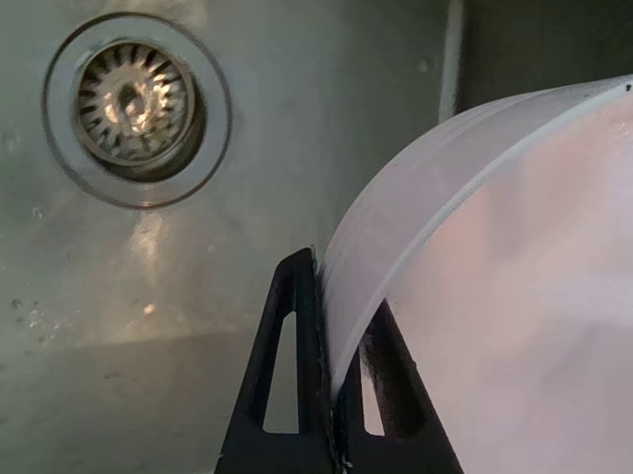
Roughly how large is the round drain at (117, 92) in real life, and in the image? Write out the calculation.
True size ~ 12.0 cm
Endpoints: (66, 41), (205, 180)
Size in the image = sqrt((205 - 66)**2 + (180 - 41)**2) = 197 px
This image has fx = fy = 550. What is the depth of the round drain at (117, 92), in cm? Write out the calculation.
Depth = focal length * true size / size in the image = 550 * 12.0 / 197 = 33.5 cm
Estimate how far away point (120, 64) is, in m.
0.34
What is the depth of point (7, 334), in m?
0.35
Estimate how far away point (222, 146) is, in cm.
37.9
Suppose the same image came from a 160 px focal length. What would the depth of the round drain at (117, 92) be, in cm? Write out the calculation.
Depth = focal length * true size / size in the image = 160 * 12.0 / 197 = 9.7 cm
